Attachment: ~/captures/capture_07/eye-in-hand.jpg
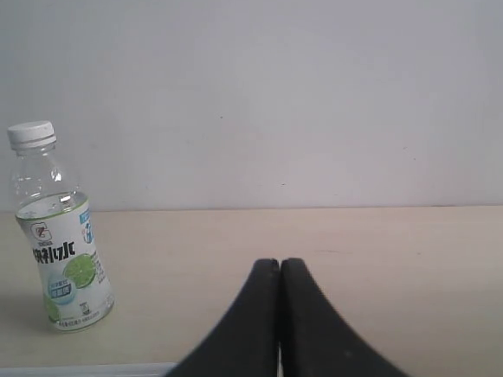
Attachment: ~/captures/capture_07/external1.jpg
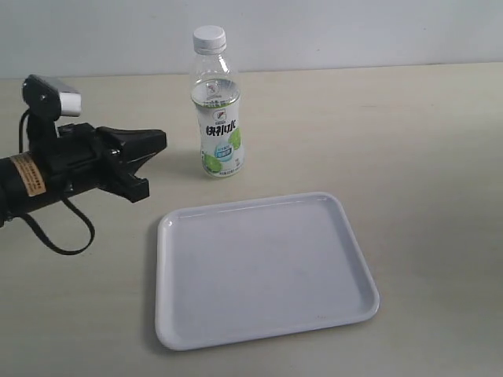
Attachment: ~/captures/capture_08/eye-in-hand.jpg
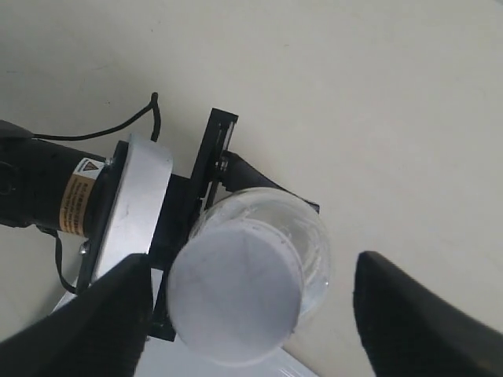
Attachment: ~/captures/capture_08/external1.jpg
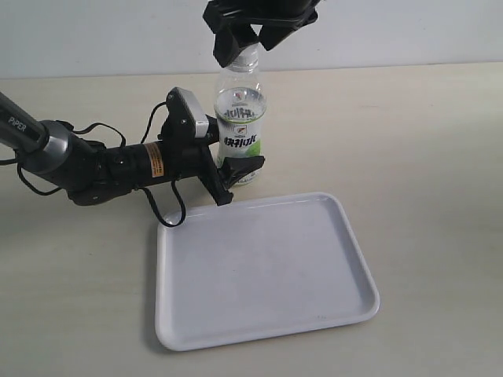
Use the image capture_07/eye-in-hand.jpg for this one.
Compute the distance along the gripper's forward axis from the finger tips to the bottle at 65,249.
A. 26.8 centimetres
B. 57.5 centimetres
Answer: A
